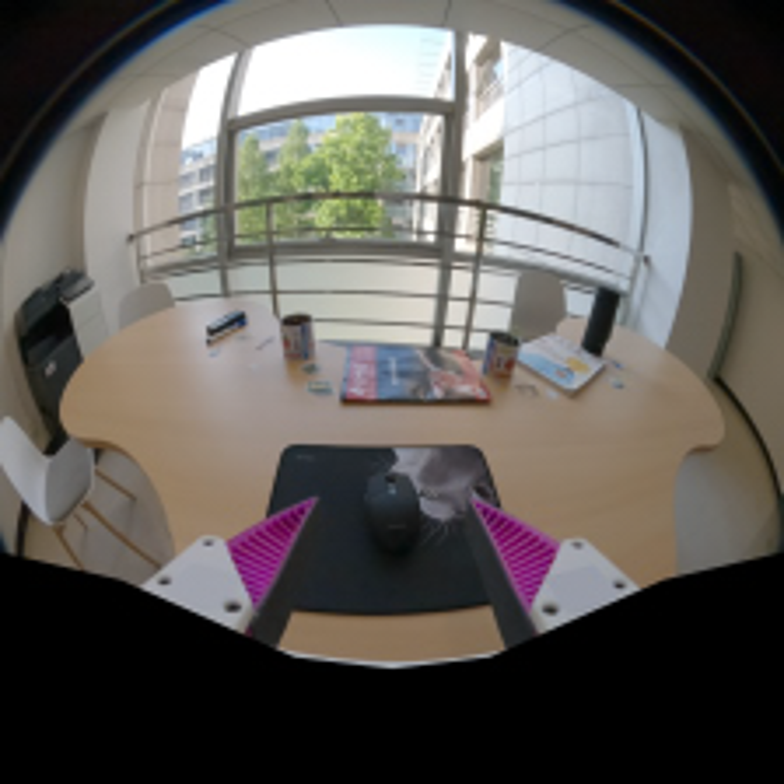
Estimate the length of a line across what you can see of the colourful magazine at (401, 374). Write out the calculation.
True span ≈ 25.9 cm
Edges: (348, 374), (474, 374)
Span in the image = 474 − 348 = 126 px
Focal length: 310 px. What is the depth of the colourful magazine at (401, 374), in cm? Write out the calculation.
Distance from the camera = focal length × true span ÷ span in the image = 310 × 25.9 ÷ 126 = 63.7 cm
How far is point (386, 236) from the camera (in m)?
1.758
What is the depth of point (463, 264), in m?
1.810
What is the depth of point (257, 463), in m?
0.405
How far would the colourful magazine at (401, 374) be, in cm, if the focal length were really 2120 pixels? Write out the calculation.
Distance from the camera = focal length × true span ÷ span in the image = 2120 × 25.9 ÷ 126 = 435.8 cm
